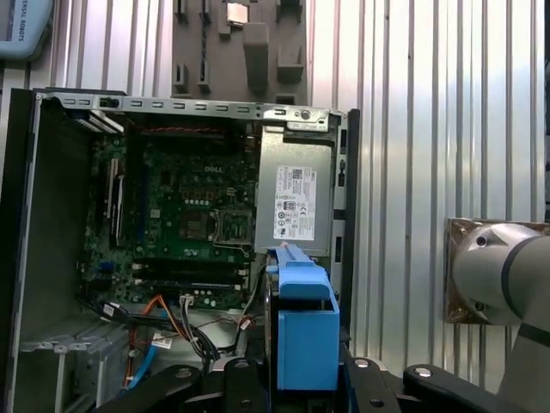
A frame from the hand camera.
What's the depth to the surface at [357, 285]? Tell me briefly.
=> 520 mm, roughly.
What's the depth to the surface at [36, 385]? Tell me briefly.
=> 400 mm, roughly.
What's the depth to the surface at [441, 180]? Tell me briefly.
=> 530 mm, roughly.
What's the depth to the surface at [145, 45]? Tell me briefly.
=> 531 mm, roughly.
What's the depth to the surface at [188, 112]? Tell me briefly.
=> 349 mm, roughly.
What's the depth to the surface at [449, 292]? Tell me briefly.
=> 511 mm, roughly.
